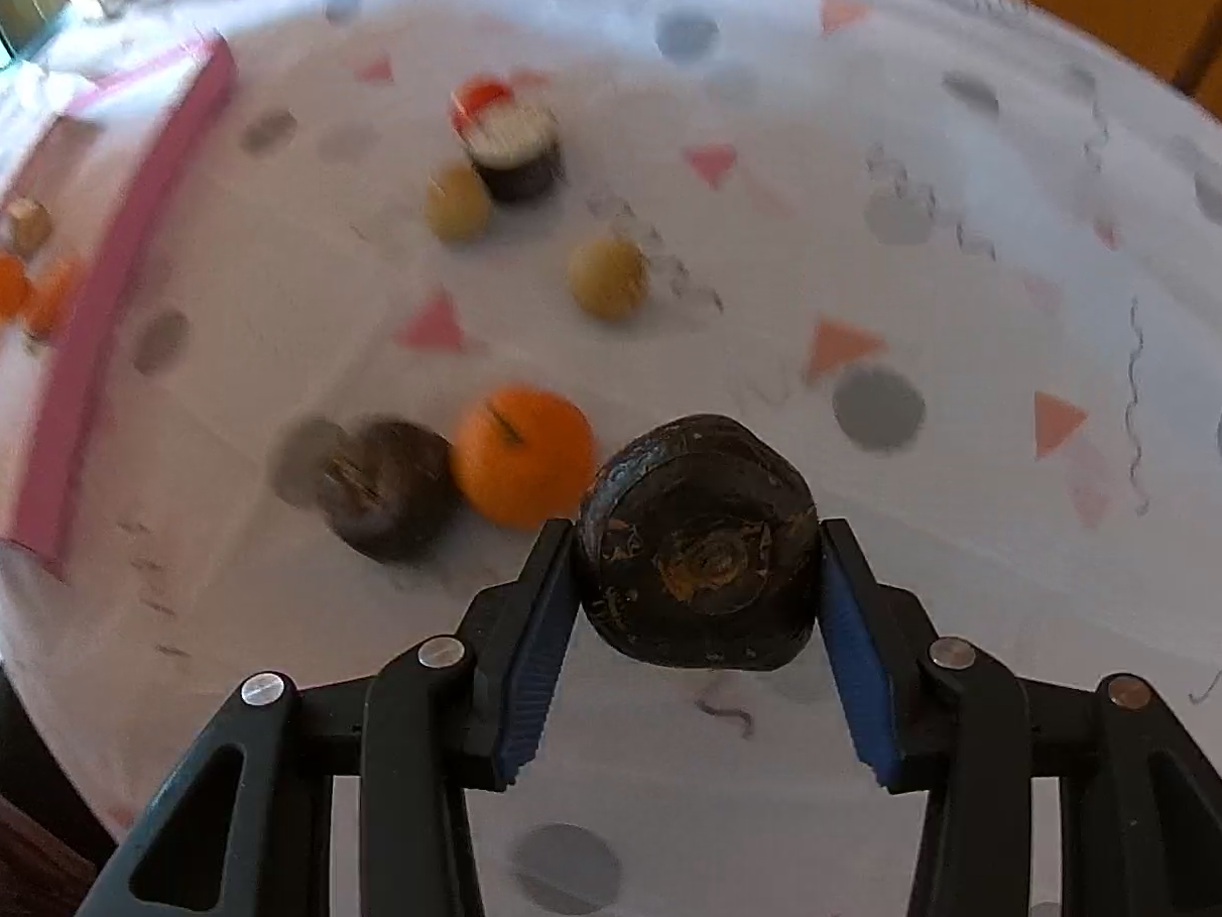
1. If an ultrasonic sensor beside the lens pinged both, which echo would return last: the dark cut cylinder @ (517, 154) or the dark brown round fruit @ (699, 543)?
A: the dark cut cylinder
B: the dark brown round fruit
A
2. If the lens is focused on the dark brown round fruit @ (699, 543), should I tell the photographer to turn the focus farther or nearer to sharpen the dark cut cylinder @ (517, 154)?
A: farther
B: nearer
A
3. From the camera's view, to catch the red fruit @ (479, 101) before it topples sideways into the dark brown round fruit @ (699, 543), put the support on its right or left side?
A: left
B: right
B
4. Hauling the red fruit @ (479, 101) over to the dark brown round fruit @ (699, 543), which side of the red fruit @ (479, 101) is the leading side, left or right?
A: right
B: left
A
